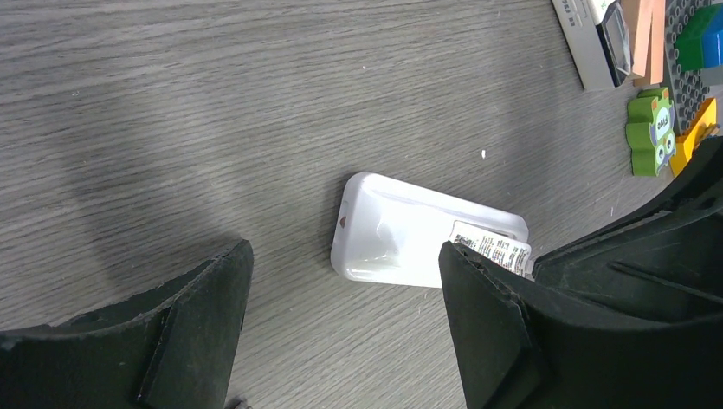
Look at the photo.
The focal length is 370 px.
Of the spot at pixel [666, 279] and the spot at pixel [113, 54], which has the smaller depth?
The spot at pixel [113, 54].

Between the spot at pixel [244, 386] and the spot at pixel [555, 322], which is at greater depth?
The spot at pixel [244, 386].

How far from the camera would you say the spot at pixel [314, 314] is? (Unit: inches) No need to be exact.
Around 7 inches.

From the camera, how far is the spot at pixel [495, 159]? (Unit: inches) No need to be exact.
Around 9 inches.

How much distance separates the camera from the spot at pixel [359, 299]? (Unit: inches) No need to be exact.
Around 7 inches.

